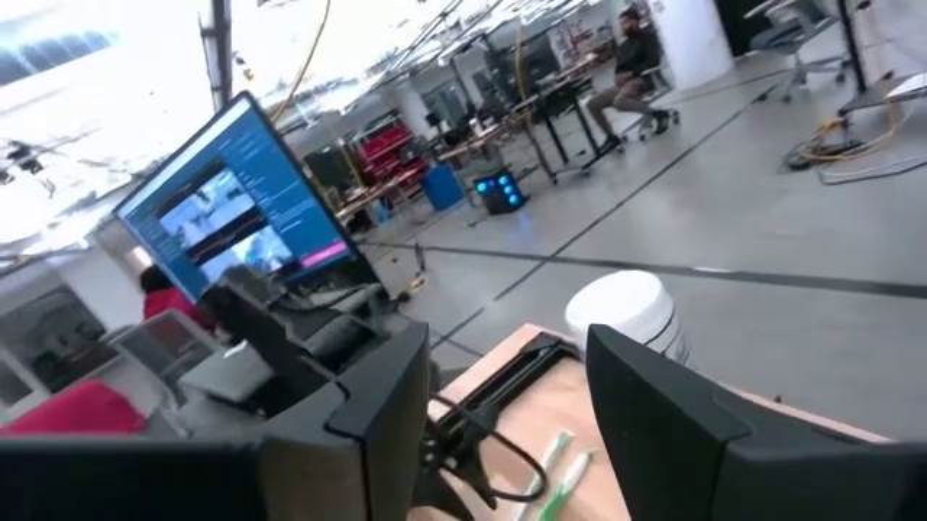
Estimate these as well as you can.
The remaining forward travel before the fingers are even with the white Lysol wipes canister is 13.2 in.
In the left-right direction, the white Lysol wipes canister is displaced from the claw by 5.9 in to the right.
